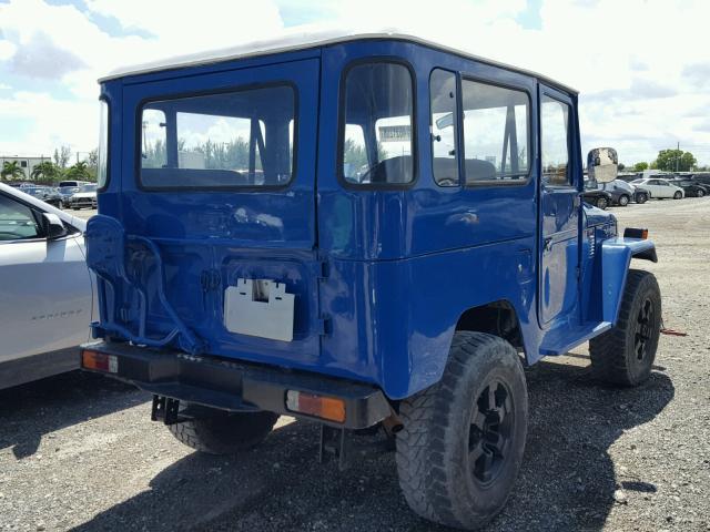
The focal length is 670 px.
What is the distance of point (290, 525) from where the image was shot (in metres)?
3.29

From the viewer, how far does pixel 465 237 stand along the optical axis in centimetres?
310

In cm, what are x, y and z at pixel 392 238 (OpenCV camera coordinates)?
(15, -11, 267)

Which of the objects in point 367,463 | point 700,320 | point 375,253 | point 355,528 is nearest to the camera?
point 375,253

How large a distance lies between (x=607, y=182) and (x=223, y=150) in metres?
2.75

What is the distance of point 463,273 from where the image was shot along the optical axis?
3.07 m

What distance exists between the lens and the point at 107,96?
11.8 ft

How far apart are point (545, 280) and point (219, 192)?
1.99m

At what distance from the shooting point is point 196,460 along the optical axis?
4.11 metres

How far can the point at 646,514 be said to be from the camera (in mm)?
3340

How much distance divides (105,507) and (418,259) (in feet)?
7.13

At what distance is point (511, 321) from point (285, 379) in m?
1.46

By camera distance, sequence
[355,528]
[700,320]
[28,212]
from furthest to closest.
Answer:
[700,320], [28,212], [355,528]

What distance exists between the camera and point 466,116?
320cm

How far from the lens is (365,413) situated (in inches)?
105

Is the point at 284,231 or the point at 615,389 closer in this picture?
the point at 284,231

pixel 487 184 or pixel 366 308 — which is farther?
pixel 487 184

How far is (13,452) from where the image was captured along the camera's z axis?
4.23m

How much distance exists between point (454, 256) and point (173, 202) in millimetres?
1404

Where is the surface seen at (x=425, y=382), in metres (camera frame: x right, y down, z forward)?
(0.30, 0.50, 2.84)

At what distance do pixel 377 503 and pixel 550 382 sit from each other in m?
2.45

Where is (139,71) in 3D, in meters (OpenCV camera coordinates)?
(-1.10, -0.99, 3.42)

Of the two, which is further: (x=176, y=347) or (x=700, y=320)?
(x=700, y=320)
